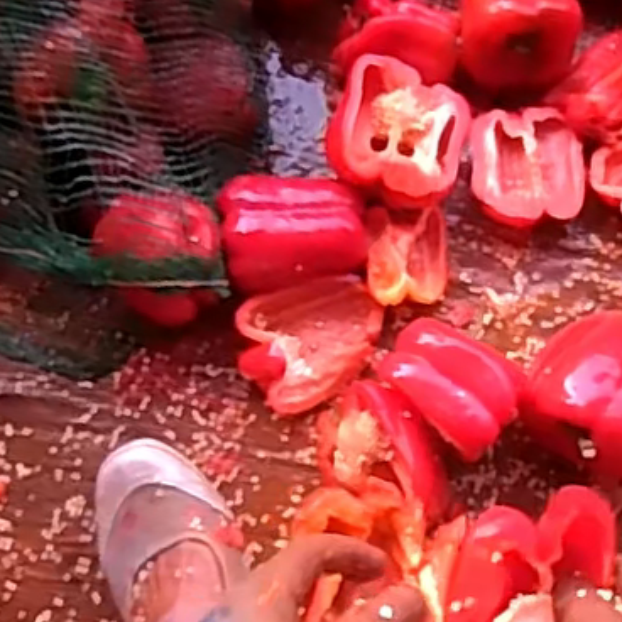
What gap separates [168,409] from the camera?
0.688 meters

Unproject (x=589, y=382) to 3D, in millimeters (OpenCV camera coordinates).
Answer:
(180, 47, 605)

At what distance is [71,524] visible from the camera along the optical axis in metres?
0.669

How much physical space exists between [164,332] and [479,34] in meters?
0.312

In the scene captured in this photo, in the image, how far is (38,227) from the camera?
64.6cm

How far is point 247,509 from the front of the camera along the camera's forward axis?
0.666 m

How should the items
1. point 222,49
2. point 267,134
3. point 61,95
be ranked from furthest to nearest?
1. point 267,134
2. point 222,49
3. point 61,95

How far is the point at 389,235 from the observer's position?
0.691 metres

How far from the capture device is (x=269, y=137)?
75.8cm

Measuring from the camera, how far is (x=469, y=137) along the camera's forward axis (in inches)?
27.40

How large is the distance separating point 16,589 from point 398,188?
37.7 centimetres

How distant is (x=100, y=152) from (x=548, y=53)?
331 millimetres

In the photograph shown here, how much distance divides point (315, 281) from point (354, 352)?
0.058 m

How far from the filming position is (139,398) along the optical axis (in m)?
0.691

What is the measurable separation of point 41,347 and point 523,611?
1.381 ft

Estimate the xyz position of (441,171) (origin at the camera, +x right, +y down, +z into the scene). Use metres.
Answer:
(0.093, -0.098, 0.675)

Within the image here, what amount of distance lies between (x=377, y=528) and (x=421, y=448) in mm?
131

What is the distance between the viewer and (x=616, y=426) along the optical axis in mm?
600

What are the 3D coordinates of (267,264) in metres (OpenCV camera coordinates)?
(-0.028, -0.031, 0.660)

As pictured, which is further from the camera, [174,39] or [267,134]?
[267,134]

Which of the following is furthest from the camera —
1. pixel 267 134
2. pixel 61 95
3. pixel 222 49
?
pixel 267 134

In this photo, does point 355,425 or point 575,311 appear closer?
point 355,425

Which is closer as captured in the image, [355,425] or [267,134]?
[355,425]
